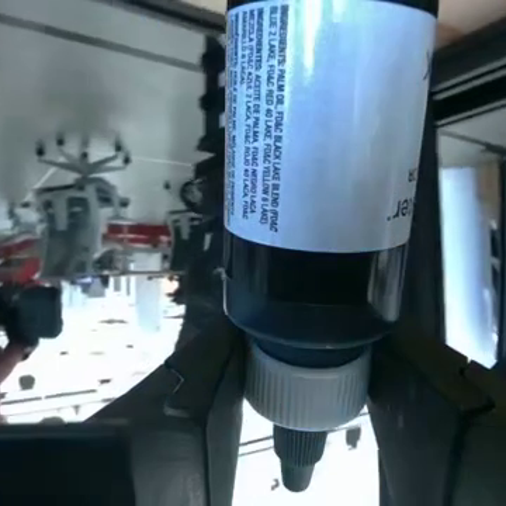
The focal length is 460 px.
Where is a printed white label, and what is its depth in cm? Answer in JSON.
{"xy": [328, 56], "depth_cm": 6.5}
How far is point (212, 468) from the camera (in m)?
0.07
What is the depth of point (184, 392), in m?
0.07
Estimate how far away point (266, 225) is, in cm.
7.5
